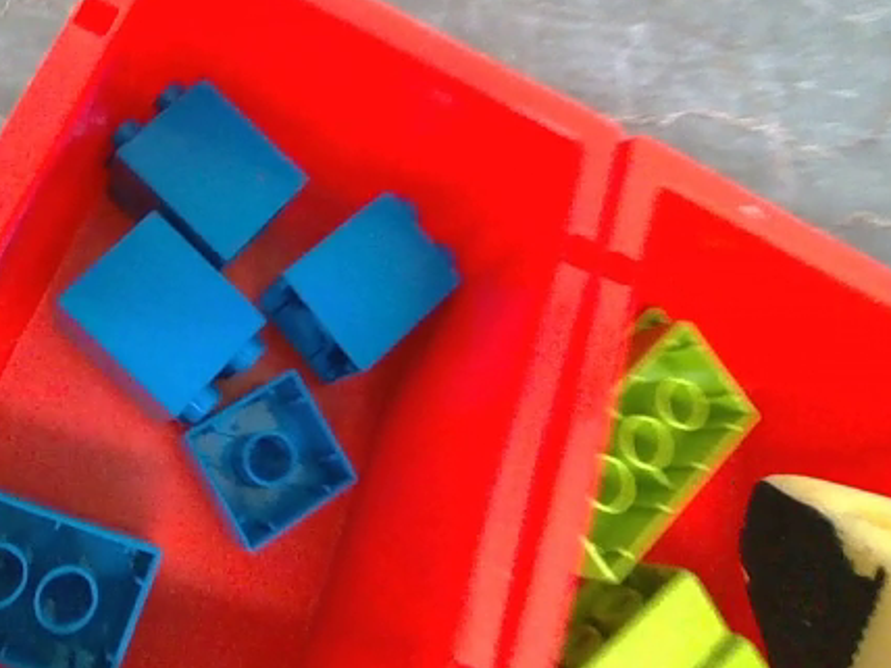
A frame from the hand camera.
### How far away from the viewer does the lime green plastic brick seen at <683, 415> sit (metres)?
0.212 metres.

### What's the grasp width for the blue lego seen at <369, 281> (metres)?
0.031 metres.

### Compute the real length of the blue lego seen at <369, 281>. I need it in metres.
0.047 metres.

### In terms of depth, which comes first from the camera: the blue lego seen at <369, 281> or the smooth-sided blue plastic brick seen at <46, 592>?
The smooth-sided blue plastic brick.

